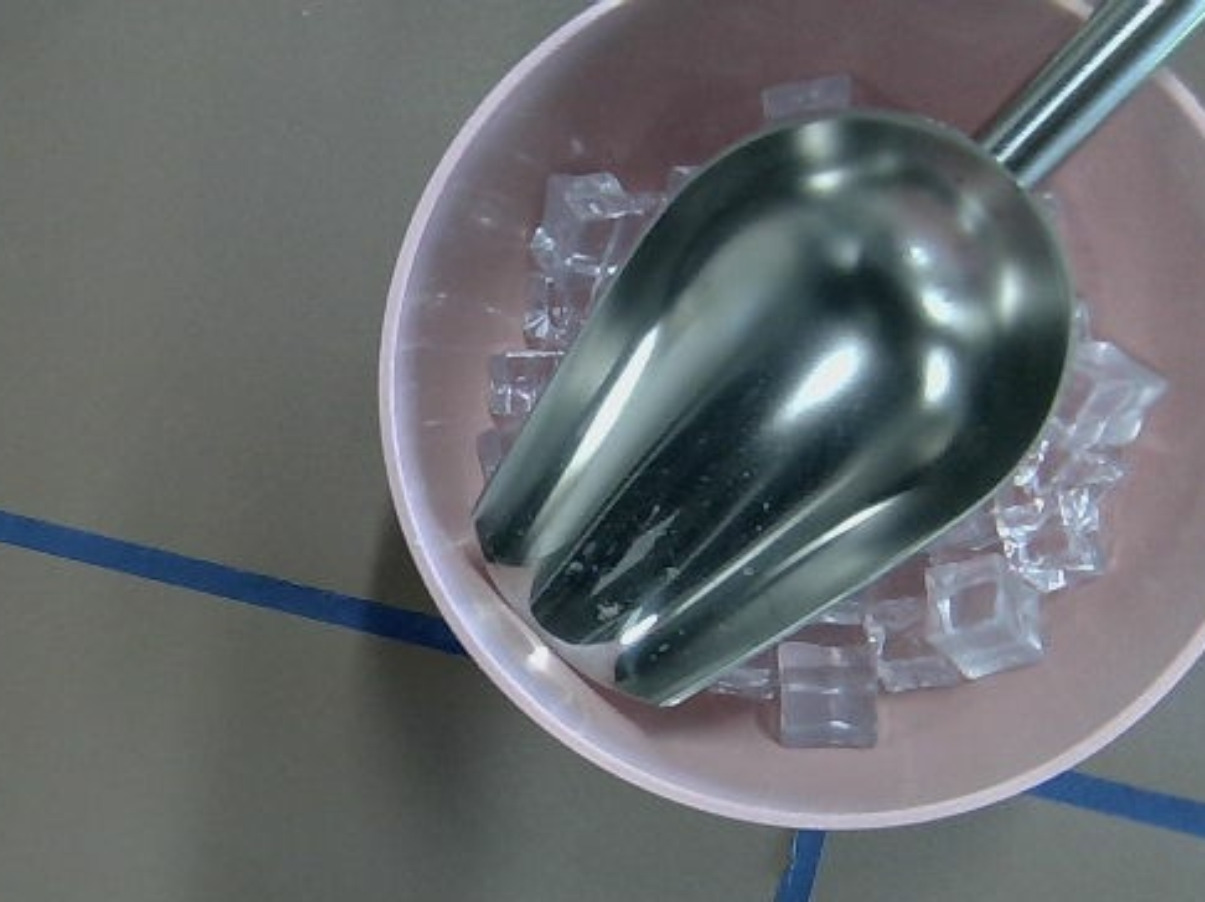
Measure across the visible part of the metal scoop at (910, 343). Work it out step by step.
Physical size ≈ 9.5 cm
Opposite edges: (693, 181), (1035, 437)
Size in the image = √((1035 − 693)² + (437 − 181)²) = 427 px
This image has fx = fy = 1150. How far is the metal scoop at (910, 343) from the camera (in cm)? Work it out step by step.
Depth = focal length × physical size ÷ size in the image = 1150 × 9.5 ÷ 427 = 25.6 cm
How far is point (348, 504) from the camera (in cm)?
36.0
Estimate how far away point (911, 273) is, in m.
0.251
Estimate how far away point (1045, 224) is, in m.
0.242
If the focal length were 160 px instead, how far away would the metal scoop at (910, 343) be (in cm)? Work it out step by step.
Depth = focal length × physical size ÷ size in the image = 160 × 9.5 ÷ 427 = 3.6 cm
